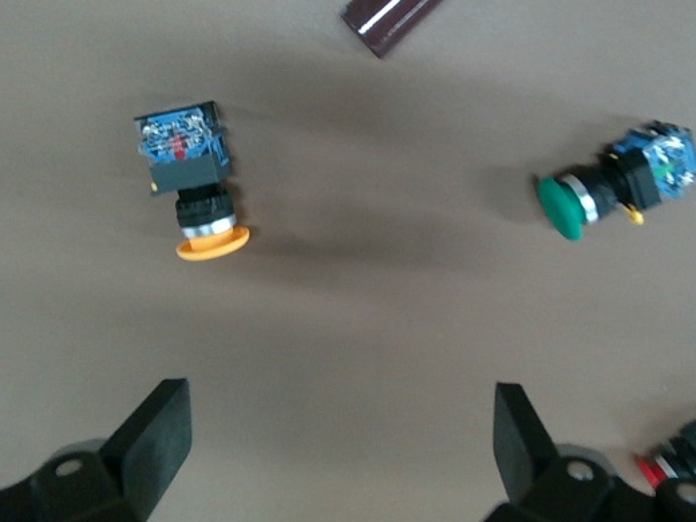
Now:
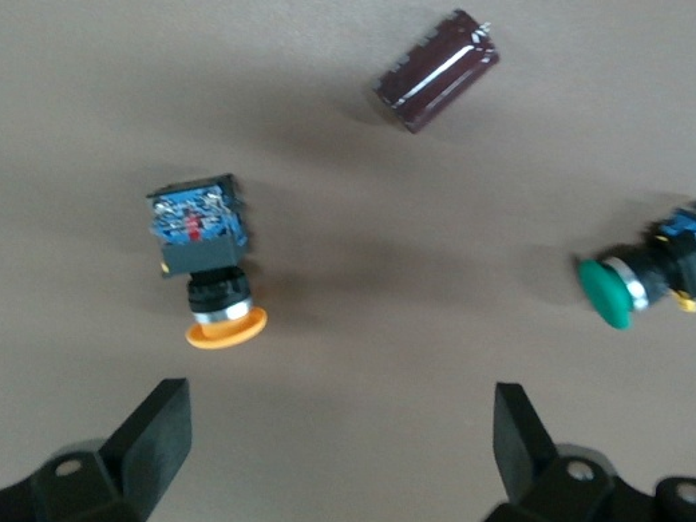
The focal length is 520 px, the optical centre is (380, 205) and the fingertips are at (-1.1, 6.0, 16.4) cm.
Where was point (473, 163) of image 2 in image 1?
[436, 87]
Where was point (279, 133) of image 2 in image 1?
[256, 62]
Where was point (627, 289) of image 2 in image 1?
[580, 203]
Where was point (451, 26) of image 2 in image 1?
out of view
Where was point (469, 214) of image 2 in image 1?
[435, 137]
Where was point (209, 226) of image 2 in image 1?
[192, 145]
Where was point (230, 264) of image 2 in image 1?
[213, 182]
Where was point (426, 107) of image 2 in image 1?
[390, 31]
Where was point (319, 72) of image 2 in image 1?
[291, 2]
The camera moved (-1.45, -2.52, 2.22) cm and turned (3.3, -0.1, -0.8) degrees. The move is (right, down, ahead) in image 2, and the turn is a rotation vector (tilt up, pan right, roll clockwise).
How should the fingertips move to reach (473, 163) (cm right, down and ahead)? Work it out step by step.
In image 1: (436, 87)
Lens distortion: small
With the camera's turn undone = (436, 87) rotated by (-3.3, 0.1, 0.8) degrees = (438, 119)
Parallax in y = 119 − 163 = -44 px
Pixels from centre = 119 − 205 = -86 px
Depth = (focal length × move down − pixels from centre × move ahead) / parallax = (520 × (-2.52) − (-86) × 2.22) / (-44) = (-1310.4 − (-190.92)) / (-44) = -1119.48 / (-44) = 25.4 cm
Right of the camera = (x − centre x) × depth / focal length = (473 − 380) × 25.4 / 520 = 4.5 cm
Down from the camera = (y − centre y) × depth / focal length = (163 − 205) × 25.4 / 520 = -2.1 cm
Offset = (right, down, depth) − fingertips = (4.5, -2.1, 25.4) − (-1.1, 6.0, 16.4) = (5.6, -8.1, 9.0) cm
Between the fingers? no
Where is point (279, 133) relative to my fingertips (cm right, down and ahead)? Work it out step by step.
In image 1: (256, 62)
Lens distortion: small
With the camera's turn undone = (256, 62) rotated by (-3.3, 0.1, 0.8) degrees = (260, 92)
Parallax in y = 92 − 133 = -41 px
Pixels from centre = 92 − 205 = -113 px
Depth = (focal length × move down − pixels from centre × move ahead) / parallax = (520 × (-2.52) − (-113) × 2.22) / (-41) = (-1310.4 − (-250.86)) / (-41) = -1059.54 / (-41) = 25.8 cm
Right of the camera = (x − centre x) × depth / focal length = (279 − 380) × 25.8 / 520 = -5.0 cm
Down from the camera = (y − centre y) × depth / focal length = (133 − 205) × 25.8 / 520 = -3.6 cm
Offset = (right, down, depth) − fingertips = (-5.0, -3.6, 25.8) − (-1.1, 6.0, 16.4) = (-3.9, -9.6, 9.4) cm
Between the fingers? no
